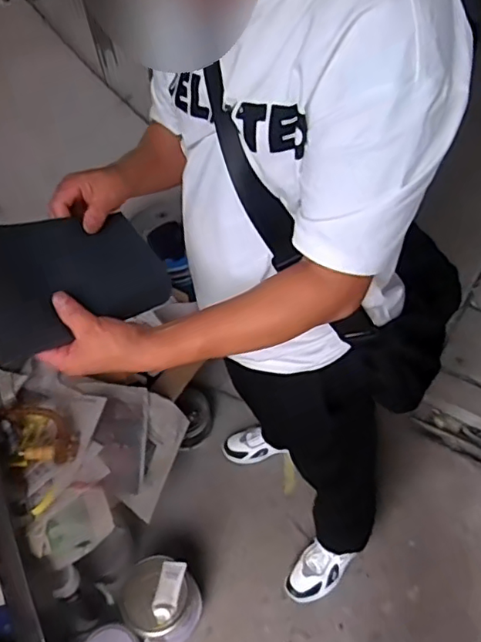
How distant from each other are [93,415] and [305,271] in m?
0.831

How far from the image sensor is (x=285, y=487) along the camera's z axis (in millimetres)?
1539

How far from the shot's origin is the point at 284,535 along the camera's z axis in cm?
145.8

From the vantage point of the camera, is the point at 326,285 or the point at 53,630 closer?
the point at 326,285

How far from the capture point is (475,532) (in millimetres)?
1418

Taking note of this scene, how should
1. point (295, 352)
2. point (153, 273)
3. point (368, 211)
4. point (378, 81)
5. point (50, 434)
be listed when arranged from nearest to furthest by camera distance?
1. point (378, 81)
2. point (368, 211)
3. point (153, 273)
4. point (295, 352)
5. point (50, 434)

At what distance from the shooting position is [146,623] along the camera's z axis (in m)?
1.152

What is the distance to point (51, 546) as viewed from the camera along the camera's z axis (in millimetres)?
1093

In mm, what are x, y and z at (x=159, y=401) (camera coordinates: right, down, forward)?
(-202, 201, 1383)

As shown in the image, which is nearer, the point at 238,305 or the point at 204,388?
the point at 238,305

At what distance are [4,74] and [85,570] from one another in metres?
1.138

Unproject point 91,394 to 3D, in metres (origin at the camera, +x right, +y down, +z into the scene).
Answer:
(-0.348, 0.172, 1.283)

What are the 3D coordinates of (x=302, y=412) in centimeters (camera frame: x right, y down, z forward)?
(12.2, 18.0, 109.2)

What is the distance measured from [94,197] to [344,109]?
0.298 metres

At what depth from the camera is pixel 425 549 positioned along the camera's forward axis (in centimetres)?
142.0

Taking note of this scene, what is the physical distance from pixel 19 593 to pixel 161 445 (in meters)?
0.443

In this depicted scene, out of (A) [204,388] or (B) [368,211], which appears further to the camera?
(A) [204,388]

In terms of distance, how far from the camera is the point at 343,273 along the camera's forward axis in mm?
528

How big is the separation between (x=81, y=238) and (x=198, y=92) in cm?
21.4

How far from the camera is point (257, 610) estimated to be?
4.369 feet

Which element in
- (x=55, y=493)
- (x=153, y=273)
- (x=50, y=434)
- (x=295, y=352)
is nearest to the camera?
(x=153, y=273)

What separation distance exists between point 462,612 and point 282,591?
431mm

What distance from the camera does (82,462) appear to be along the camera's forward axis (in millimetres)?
1179
